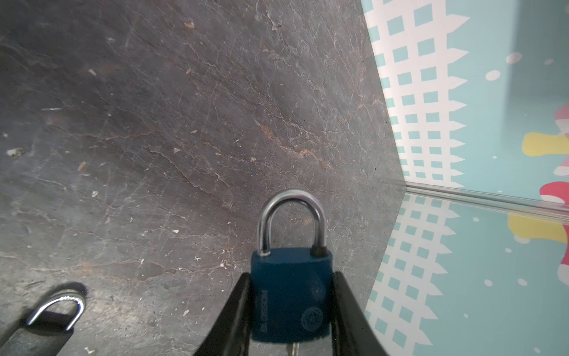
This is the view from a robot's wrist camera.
At what distance from the camera does the blue padlock @ (290, 296) appear? (Unit: centimetres) Reply in plain English.
It's about 8.3 centimetres away.
Give me the depth of the point at (456, 100). (Unit: centimetres) Reply in plain English.
It's roughly 47.2 centimetres from the lens.
Tell me the distance from the viewpoint to the point at (109, 289). (Unit: centimetres) Reply in plain English.
Estimated at 17.0 centimetres.
